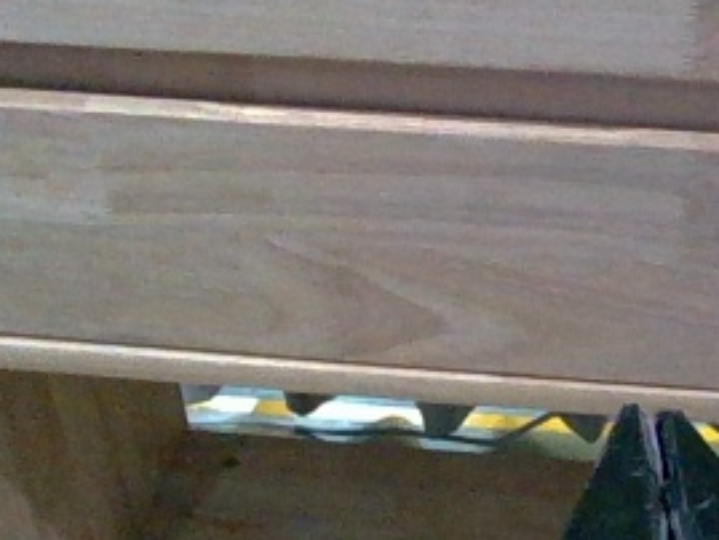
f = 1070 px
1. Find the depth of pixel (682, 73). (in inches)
16in
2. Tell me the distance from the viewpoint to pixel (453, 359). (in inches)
20in
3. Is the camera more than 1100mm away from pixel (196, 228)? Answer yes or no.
no
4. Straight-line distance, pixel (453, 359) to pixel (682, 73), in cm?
18cm
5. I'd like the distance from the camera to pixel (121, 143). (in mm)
477mm
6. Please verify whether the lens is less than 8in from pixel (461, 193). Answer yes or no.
no
